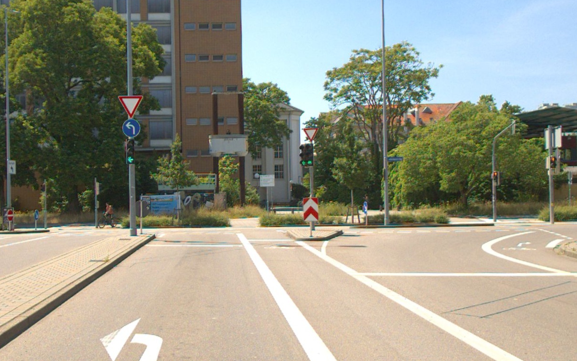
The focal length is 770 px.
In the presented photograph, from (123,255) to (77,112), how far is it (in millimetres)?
46945

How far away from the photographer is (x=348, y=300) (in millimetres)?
11498

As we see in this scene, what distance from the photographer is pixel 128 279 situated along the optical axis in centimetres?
1374

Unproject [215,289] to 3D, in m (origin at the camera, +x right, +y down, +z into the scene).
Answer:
(-1.19, 1.68, 12.33)

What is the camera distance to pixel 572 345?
8.30 metres

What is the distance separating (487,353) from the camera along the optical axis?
7.63m

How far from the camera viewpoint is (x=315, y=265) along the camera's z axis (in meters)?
17.2

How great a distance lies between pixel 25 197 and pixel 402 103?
39588 mm

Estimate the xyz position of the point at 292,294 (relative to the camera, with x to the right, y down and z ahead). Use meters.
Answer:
(0.06, 1.70, 12.06)

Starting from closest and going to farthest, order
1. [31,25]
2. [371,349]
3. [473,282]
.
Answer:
[371,349]
[473,282]
[31,25]

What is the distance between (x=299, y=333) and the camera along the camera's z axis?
8.66m

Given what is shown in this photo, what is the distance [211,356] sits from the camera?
7.30 metres

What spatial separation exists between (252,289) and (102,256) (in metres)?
6.22

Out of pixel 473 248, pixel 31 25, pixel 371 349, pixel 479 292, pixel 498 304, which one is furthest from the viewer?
pixel 31 25

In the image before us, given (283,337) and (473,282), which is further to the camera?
(473,282)

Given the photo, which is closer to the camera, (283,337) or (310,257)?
(283,337)

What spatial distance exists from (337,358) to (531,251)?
608 inches

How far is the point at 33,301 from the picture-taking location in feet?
32.5

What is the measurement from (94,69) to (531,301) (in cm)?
5585

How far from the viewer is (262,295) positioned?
11.9 metres

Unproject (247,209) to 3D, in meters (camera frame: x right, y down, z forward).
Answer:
(-3.46, 2.37, 65.02)

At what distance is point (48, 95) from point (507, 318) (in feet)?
187

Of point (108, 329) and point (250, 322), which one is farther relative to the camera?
point (250, 322)
